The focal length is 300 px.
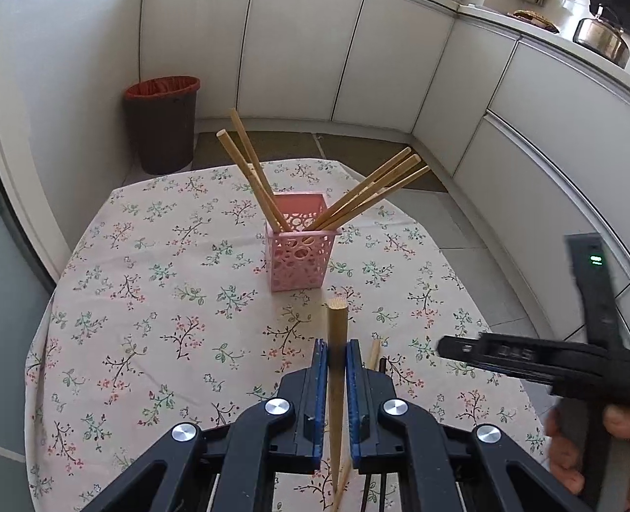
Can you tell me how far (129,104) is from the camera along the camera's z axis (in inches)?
28.15

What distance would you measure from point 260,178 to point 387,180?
0.496 feet

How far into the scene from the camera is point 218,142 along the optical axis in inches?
43.40

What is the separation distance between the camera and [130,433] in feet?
0.73

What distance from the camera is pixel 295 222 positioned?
0.39 metres

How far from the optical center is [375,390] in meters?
0.09

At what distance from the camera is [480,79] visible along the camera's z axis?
2.708ft

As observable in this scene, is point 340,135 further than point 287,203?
Yes

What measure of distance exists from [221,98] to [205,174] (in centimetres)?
73.3

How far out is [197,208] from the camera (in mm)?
450

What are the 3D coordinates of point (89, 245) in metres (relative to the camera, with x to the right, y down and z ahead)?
(-0.354, -0.023, 0.372)

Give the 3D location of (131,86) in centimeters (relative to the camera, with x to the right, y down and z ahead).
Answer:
(-63.3, -58.2, 75.8)

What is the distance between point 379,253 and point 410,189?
2.438 ft

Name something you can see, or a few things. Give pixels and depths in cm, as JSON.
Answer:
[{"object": "pink perforated holder", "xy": [301, 262], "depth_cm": 34.5}, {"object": "wooden chopstick", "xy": [337, 337], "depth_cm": 11.2}, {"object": "dark waste bin", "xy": [163, 123], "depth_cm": 78.9}]

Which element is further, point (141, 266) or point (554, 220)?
point (554, 220)

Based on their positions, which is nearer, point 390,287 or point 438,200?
point 390,287

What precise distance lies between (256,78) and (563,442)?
1258 millimetres

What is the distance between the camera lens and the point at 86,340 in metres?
0.28
